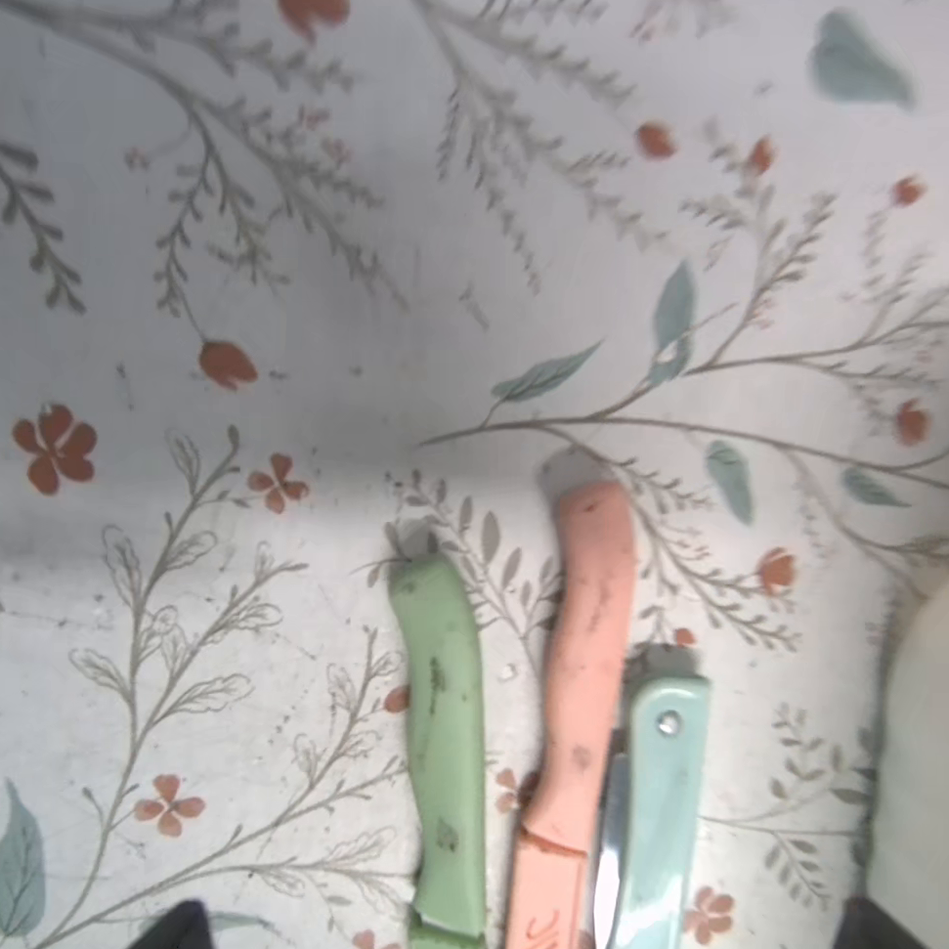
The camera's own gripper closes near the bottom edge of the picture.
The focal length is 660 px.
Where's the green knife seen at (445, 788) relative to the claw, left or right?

left

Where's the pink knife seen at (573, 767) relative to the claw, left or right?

right

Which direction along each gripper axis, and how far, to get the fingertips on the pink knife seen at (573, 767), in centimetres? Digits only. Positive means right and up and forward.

1.3, -2.8, 6.1

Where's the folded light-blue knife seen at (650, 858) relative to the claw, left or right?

right

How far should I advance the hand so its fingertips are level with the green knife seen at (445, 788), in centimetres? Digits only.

5.2

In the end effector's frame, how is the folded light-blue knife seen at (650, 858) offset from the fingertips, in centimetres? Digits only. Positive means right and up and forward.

3.3, -5.3, 5.6

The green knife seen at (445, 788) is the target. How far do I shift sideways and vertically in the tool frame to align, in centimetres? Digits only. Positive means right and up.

-1.8, -2.6

